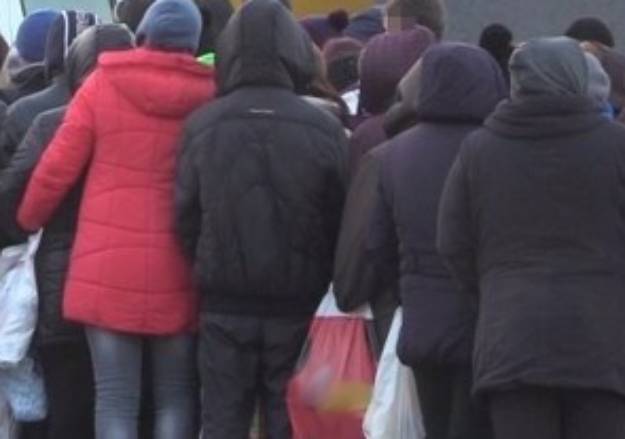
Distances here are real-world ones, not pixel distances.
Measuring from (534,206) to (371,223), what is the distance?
784 mm

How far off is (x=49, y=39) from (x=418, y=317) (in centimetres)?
230

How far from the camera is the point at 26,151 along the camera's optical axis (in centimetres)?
1008

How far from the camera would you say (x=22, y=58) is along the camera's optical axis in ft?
37.3

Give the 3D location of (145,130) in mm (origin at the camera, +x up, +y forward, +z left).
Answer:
(300, 9883, 564)

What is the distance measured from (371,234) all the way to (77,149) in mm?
1145

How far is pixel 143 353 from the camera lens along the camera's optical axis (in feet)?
32.7

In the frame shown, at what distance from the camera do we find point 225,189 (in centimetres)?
959

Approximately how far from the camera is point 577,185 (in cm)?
864

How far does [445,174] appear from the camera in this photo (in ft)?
30.1

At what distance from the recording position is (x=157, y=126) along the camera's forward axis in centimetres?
991

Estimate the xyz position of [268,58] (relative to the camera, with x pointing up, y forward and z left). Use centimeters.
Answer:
(54, 974, 15)

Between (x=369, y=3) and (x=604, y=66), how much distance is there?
32.3 feet

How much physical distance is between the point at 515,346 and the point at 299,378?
1.16m

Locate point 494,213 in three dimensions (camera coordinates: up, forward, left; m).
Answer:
(0.02, 8.70, -0.54)

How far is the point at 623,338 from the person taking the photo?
8630mm

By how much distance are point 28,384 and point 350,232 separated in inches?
58.6

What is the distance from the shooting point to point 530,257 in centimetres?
868
